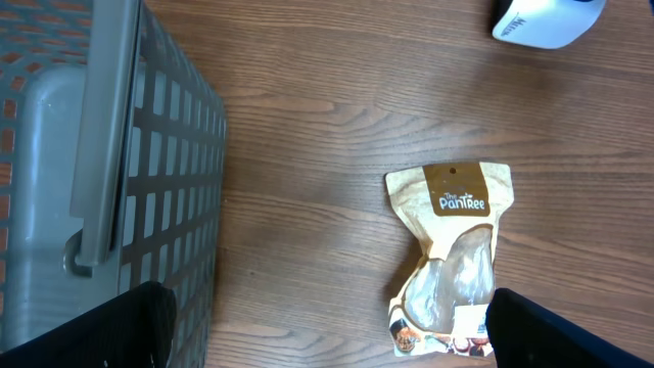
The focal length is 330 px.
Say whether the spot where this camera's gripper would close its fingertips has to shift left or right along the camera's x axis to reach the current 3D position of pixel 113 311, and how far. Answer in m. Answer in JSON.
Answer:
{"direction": "left", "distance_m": 0.047}

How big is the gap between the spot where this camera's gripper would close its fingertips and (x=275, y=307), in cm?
35.1

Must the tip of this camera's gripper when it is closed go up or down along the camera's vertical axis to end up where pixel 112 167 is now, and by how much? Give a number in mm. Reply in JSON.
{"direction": "up", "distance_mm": 42}

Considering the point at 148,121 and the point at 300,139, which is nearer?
the point at 148,121

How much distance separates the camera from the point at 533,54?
0.40 meters

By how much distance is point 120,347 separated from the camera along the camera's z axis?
7.6 cm

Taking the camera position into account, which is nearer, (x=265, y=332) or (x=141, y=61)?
(x=141, y=61)

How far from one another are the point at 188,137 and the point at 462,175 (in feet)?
0.97

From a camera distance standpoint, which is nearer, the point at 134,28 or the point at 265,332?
the point at 134,28

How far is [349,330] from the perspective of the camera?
1.366ft

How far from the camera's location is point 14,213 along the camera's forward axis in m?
0.39

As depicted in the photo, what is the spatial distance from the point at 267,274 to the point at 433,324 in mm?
205

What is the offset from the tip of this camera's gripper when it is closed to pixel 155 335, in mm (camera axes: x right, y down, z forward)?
(-46, 8, -5)

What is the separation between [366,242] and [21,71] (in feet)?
1.45

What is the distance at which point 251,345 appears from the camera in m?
0.42

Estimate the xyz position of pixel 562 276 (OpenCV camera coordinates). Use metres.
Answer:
(0.289, 0.113, 0.407)

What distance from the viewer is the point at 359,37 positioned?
1.330ft

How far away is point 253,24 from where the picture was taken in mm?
408

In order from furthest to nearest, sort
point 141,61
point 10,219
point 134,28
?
point 10,219, point 141,61, point 134,28

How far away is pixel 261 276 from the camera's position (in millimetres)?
417

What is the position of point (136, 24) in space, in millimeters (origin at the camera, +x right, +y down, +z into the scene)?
(-89, -74, 151)

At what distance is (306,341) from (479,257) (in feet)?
0.77

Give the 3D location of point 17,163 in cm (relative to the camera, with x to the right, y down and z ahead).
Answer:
(-37.3, -2.7, 39.4)

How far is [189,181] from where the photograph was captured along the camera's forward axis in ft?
0.89

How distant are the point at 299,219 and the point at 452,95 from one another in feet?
0.79

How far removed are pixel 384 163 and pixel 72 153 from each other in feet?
1.26

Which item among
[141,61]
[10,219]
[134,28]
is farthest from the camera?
[10,219]
